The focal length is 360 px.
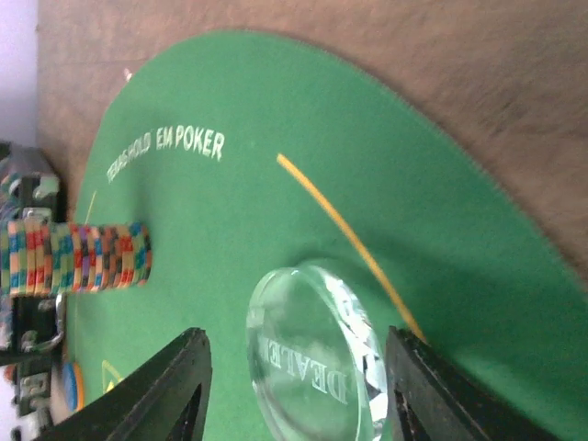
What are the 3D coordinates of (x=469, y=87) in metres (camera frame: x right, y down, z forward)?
(0.042, -0.032, 0.085)

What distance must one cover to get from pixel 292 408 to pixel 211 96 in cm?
13.5

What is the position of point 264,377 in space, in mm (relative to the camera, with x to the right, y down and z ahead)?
(-11, 60, 137)

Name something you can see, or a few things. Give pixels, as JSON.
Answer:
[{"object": "clear DEALER disc", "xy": [317, 363]}]

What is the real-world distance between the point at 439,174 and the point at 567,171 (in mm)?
26

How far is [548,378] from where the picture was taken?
0.240 feet

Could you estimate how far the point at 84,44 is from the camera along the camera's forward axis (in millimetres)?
329

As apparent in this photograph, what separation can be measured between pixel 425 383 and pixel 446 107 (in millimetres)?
64

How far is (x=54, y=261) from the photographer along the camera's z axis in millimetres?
188

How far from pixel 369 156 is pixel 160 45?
168 millimetres

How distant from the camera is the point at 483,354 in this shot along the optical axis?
0.08 metres

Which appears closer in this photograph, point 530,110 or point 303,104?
point 530,110

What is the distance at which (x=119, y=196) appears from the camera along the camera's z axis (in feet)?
0.86

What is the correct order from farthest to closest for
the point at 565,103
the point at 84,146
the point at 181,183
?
the point at 84,146 > the point at 181,183 > the point at 565,103

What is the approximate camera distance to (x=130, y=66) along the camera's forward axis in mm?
245

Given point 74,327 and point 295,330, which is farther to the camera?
point 74,327

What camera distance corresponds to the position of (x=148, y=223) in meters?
0.22

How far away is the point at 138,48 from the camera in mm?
234
